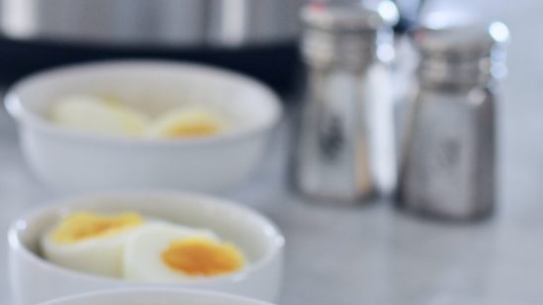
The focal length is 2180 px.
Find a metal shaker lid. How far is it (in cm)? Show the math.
Location: (461, 53)
Edges: (420, 57), (505, 50)
Apparent span = √((505 - 420)² + (57 - 50)²) = 85 px
True span ≈ 3.7 cm
Depth = focal length × true span / apparent span = 2180 × 3.7 / 85 = 94.9 cm
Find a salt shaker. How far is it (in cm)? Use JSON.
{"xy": [346, 100], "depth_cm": 95.0}
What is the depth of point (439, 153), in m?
0.931
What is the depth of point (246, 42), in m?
1.029
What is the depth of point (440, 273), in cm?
86.7
